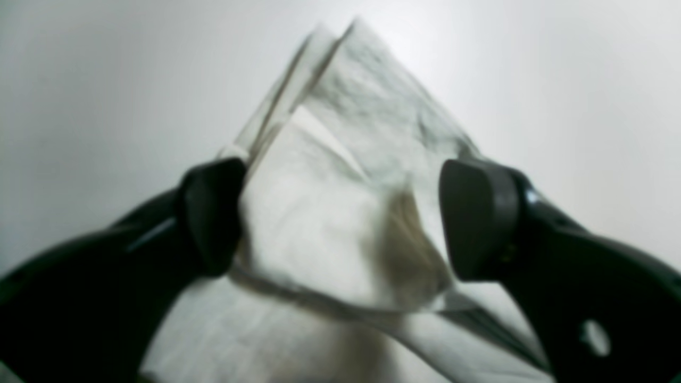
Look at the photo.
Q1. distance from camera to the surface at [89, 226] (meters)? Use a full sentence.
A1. The surface at [89, 226] is at a depth of 0.102m.

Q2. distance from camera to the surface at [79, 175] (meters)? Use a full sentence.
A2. The surface at [79, 175] is at a depth of 0.101m.

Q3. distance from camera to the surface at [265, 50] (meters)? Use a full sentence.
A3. The surface at [265, 50] is at a depth of 0.111m.

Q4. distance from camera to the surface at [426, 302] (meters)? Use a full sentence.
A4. The surface at [426, 302] is at a depth of 0.106m.

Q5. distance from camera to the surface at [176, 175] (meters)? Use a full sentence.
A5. The surface at [176, 175] is at a depth of 0.107m.

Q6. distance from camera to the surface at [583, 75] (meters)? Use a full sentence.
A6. The surface at [583, 75] is at a depth of 0.144m.

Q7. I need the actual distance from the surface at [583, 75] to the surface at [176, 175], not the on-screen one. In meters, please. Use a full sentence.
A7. The estimated distance from the surface at [176, 175] to the surface at [583, 75] is 0.194m.

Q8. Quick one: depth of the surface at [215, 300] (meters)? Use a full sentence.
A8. The range from the camera to the surface at [215, 300] is 0.100m.

